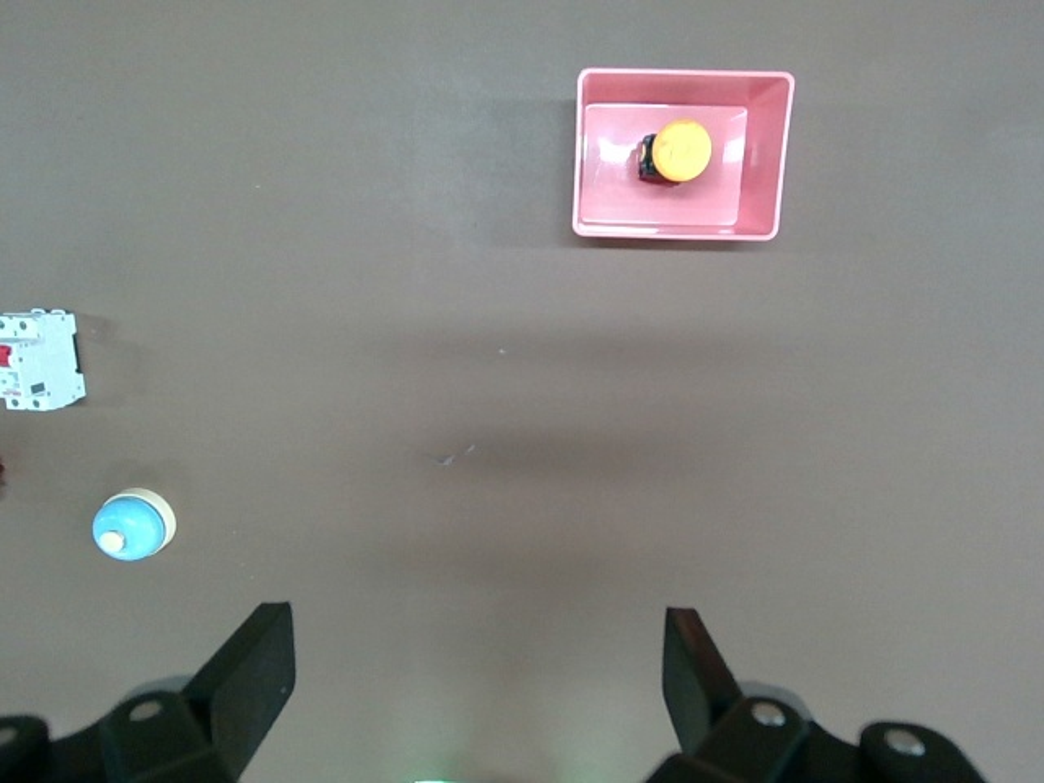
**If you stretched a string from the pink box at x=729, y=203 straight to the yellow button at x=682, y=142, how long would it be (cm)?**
11.1 centimetres.

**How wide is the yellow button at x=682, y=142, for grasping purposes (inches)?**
1.5 inches.

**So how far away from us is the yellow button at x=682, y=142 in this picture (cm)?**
40.9 centimetres.

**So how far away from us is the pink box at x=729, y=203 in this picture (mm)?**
502 millimetres.

